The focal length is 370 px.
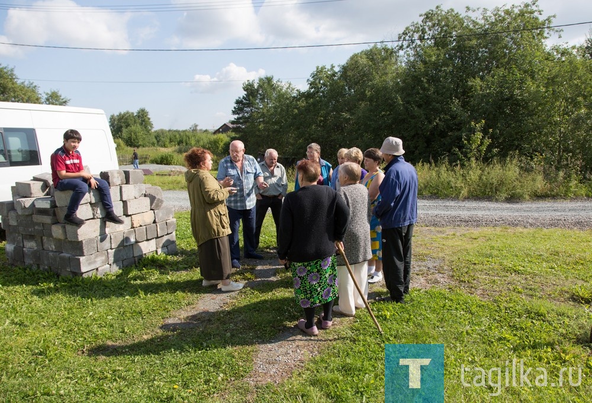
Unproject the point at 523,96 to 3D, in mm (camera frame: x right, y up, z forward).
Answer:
(9547, 4432, 15656)

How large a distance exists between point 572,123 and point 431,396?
47.9 feet

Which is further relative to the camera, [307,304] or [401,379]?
[307,304]

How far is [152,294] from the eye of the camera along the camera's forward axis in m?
4.96

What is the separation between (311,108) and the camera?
99.8 feet

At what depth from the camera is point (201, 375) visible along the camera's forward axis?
320 centimetres

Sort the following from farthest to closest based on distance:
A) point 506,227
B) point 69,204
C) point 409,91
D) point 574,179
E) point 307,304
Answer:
point 409,91 → point 574,179 → point 506,227 → point 69,204 → point 307,304

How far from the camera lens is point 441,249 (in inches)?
257

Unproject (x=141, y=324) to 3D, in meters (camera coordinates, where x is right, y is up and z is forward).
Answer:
(-1.71, -1.37, 4.15)

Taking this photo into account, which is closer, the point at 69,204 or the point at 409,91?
the point at 69,204

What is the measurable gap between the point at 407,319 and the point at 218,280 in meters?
2.60

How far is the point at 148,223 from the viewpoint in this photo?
6.23 metres

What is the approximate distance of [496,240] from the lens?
7.02 m

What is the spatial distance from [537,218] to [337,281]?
705cm

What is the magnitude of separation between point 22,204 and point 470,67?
66.1ft

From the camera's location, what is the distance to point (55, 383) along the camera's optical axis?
312 centimetres

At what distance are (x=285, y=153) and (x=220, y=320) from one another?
1190 inches

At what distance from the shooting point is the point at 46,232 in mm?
5508

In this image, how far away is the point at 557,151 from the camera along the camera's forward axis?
46.4 ft

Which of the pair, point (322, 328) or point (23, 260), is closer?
point (322, 328)

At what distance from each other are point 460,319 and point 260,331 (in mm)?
2124

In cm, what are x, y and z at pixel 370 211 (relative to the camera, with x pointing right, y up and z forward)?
(96, -13, 481)

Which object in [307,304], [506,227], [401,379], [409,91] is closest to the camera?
[401,379]
